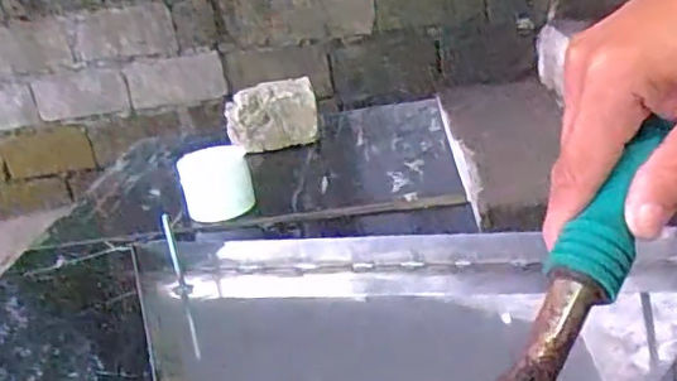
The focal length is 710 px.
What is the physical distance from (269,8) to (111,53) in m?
0.630

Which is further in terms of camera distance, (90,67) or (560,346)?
(90,67)

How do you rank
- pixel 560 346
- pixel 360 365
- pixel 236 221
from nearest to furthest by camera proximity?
pixel 560 346 < pixel 360 365 < pixel 236 221

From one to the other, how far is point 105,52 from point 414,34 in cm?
120.2

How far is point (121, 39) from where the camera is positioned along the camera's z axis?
2689 millimetres

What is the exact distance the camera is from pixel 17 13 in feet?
8.588

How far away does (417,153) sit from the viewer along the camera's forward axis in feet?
2.461

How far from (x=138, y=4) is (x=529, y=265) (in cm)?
234.7

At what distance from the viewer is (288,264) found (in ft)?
1.831

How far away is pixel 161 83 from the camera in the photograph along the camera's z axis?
276.8 cm

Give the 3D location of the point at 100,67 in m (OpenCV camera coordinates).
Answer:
(-0.906, -0.469, 2.714)

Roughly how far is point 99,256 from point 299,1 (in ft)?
6.981

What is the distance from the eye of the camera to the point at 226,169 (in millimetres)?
685

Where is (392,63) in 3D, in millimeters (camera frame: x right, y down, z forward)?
(219, -518, 2909)

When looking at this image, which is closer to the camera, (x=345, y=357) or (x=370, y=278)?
(x=345, y=357)

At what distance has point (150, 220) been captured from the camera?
0.700 m

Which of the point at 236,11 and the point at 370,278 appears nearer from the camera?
the point at 370,278

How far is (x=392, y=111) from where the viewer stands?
89.2cm

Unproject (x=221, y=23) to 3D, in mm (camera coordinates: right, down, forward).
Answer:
(-431, -618, 2633)

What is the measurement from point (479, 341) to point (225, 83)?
2.430 m

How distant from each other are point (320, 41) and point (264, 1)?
259 millimetres

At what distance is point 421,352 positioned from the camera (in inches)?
18.60

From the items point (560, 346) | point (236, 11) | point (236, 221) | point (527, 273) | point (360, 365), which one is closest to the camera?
point (560, 346)
